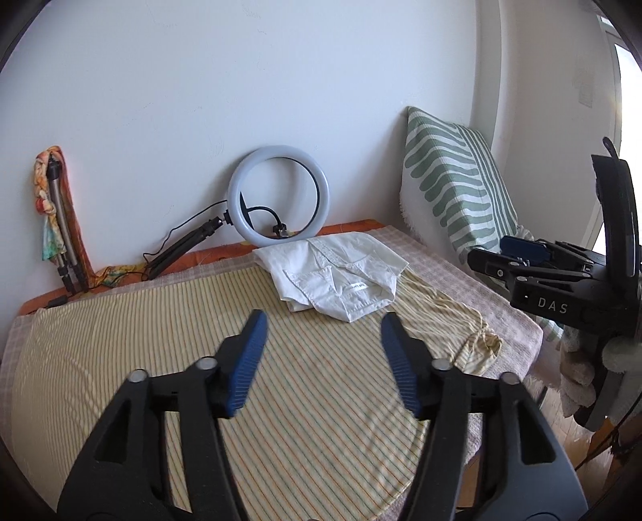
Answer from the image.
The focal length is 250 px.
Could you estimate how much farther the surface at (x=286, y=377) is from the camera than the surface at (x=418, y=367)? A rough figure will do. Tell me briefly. Something like 22 cm.
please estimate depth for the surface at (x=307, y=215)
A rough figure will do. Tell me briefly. Somewhere near 67 cm.
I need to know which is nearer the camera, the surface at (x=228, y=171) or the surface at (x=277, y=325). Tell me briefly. Should be the surface at (x=277, y=325).
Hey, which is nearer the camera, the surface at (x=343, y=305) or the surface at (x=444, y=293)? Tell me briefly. It's the surface at (x=343, y=305).
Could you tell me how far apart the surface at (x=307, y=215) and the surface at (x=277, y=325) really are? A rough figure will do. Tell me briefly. That's roughly 36 cm.
